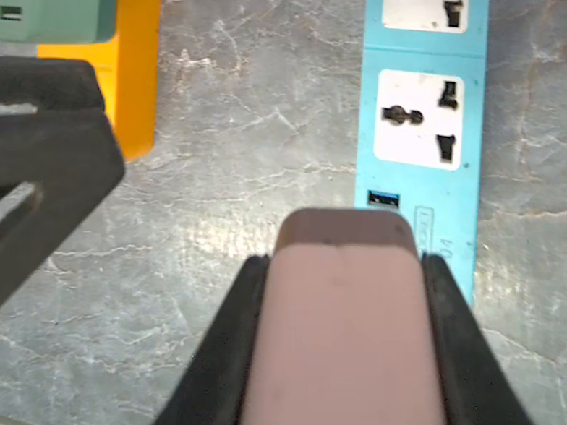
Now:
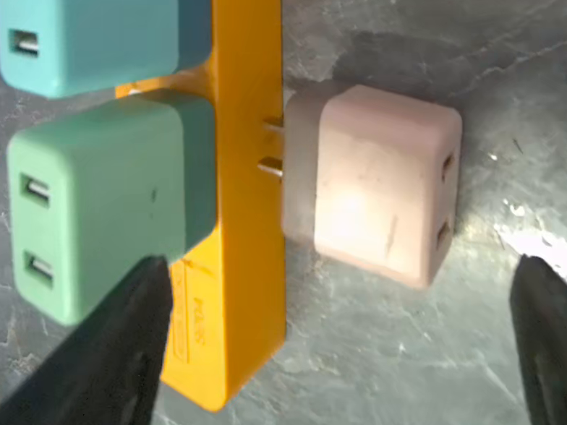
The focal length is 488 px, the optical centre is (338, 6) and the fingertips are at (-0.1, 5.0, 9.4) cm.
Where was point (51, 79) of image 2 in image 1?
out of view
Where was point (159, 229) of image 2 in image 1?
[82, 14]
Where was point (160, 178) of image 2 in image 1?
out of view
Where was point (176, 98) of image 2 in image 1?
out of view
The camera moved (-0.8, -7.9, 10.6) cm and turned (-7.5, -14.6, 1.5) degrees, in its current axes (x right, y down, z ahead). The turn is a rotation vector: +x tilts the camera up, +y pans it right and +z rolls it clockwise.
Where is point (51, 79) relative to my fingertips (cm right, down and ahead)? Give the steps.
Match in image 1: out of view, so can't triangulate
Depth ≈ 10.4 cm
Right of the camera = (x - centre x) × depth / focal length = (51 - 338) × 10.4 / 488 = -6.1 cm
Down from the camera = (y - centre y) × depth / focal length = (79 - 6) × 10.4 / 488 = 1.6 cm
From the fingertips = (right, down, depth) - fingertips = (-6.1, 1.6, 10.4) - (-0.1, 5.0, 9.4) = (-6.0, -3.4, 1.0) cm
Would the fingertips close on that exact spot? no
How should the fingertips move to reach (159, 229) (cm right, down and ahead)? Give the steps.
Match in image 1: (82, 14)
Lens distortion: small
Corrected for the turn = (82, 14) rotated by (7.5, 14.6, -1.5) degrees = (223, -44)
Shift in y = -44 - 229 = -273 px
Pixels from centre = -44 - 6 = -50 px
Depth = (focal length × move down - pixels from centre × move ahead) / shift = (488 × (-7.9) - (-50) × 10.6) / (-273) = (-3855.2 - (-530)) / (-273) = -3325.2 / (-273) = 12.2 cm
Right of the camera ≈ -4.5 cm
Down from the camera ≈ 5.2 cm
From the fingertips = (right, down, depth) - fingertips = (-4.5, 5.2, 12.2) - (-0.1, 5.0, 9.4) = (-4.4, 0.2, 2.8) cm
Would the fingertips close on that exact spot? no
